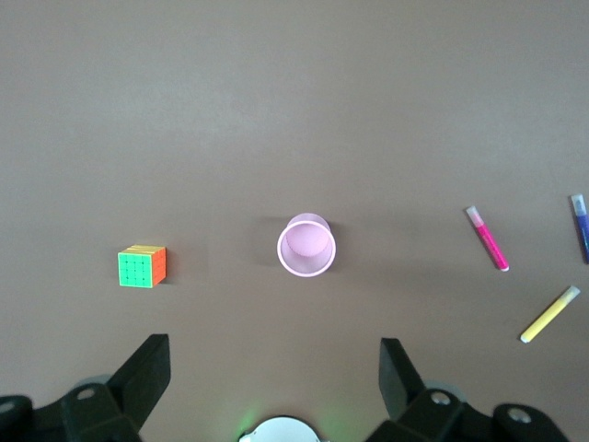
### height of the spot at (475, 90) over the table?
0.000 m

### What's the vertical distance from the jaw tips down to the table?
0.482 m

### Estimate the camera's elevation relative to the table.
0.633 m

